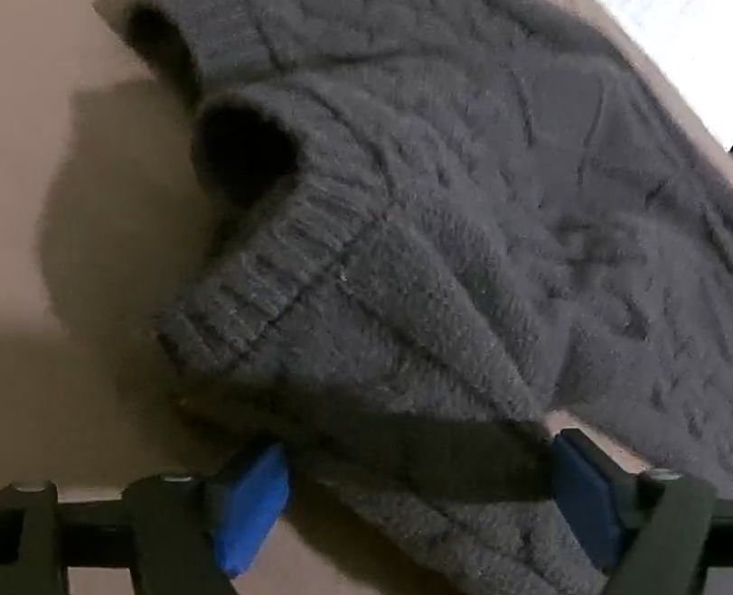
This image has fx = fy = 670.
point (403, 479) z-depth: 6.3in.
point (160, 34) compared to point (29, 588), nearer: Point (29, 588).
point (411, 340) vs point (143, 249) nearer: Point (411, 340).
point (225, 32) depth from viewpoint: 8.7in.
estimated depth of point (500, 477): 6.2in.
